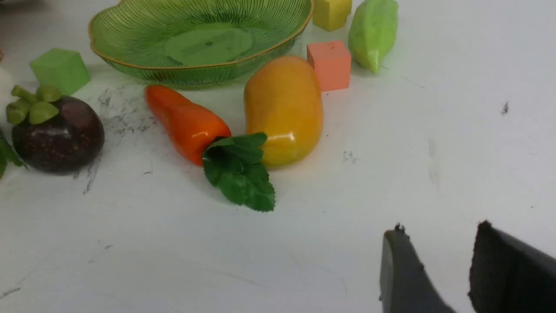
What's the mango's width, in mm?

~62 mm.

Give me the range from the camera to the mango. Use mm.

~289 mm.

